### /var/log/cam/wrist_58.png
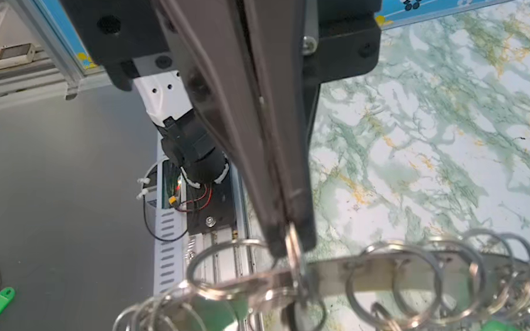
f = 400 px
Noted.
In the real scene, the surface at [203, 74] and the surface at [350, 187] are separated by 20.1 inches, point to point.
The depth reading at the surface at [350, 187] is 23.3 inches.
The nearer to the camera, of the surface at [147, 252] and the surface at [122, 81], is the surface at [122, 81].
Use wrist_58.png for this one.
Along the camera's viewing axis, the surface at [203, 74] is 4.2 inches out.
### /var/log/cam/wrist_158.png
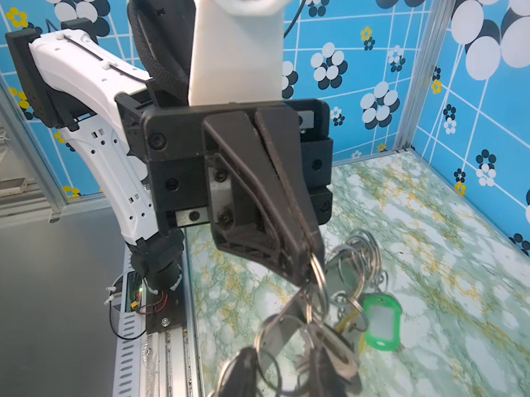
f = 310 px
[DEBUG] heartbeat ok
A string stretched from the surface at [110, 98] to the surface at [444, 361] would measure 23.9 inches.
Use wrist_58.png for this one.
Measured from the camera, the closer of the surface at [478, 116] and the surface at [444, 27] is the surface at [478, 116].
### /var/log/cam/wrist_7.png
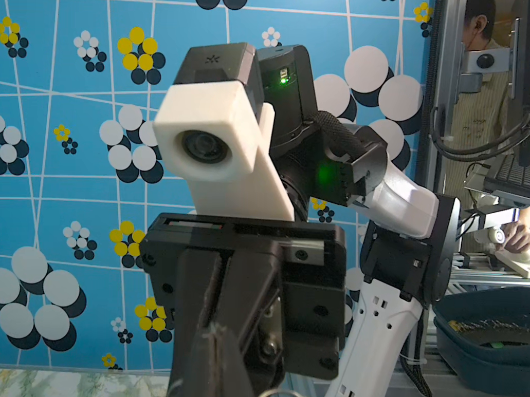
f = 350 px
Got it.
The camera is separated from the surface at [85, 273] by 27.6 inches.
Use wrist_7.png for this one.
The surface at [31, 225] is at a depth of 25.8 inches.
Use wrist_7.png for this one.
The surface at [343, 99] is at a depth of 25.8 inches.
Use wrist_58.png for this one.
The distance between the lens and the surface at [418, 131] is 24.5 inches.
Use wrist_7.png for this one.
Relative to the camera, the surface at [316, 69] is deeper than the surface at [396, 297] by 6.5 inches.
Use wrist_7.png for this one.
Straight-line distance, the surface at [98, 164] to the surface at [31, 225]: 7.6 inches.
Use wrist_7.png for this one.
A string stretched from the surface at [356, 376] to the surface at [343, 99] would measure 16.6 inches.
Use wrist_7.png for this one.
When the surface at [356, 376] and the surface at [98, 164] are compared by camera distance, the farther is the surface at [98, 164].
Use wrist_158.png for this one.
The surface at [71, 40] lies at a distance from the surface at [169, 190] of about 12.0 inches.
